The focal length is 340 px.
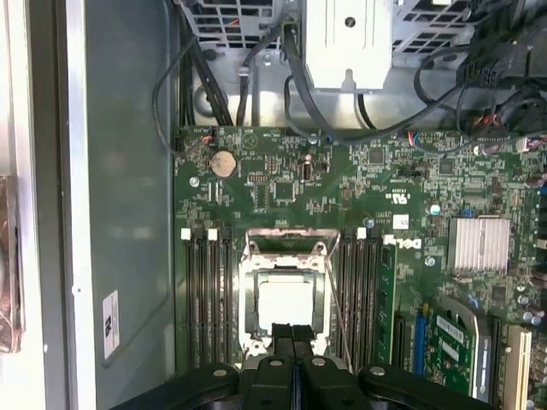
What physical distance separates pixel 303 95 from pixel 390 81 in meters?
0.121

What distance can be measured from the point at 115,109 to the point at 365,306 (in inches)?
9.17

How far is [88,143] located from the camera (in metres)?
0.126

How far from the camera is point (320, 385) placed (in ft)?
0.316

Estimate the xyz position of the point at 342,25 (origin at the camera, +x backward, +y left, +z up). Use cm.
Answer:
(-18.6, -3.8, 10.2)

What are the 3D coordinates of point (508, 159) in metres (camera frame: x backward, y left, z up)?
(-0.278, -0.195, 0.041)

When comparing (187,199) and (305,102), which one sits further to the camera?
(187,199)

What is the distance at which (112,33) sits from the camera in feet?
0.506

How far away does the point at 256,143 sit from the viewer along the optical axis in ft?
0.893

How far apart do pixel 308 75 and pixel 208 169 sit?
11.8 centimetres

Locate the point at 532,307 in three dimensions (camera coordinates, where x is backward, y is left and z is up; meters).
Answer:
(-0.283, -0.220, -0.084)

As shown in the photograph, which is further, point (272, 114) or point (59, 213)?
point (272, 114)

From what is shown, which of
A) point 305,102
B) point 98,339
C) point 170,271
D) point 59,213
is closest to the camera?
point 59,213

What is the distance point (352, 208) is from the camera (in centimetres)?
27.8

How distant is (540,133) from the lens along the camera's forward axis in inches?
10.80

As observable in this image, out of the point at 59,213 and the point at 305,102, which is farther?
the point at 305,102

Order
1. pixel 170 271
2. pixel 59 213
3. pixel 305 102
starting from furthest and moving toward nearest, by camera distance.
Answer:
pixel 170 271 → pixel 305 102 → pixel 59 213

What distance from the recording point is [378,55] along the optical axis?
0.188 meters

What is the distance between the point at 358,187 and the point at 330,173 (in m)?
0.026

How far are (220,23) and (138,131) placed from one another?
9.8cm

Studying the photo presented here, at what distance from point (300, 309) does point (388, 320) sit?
6.9cm

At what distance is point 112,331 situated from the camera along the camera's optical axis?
6.70 inches

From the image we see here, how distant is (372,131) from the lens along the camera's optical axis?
0.274 meters
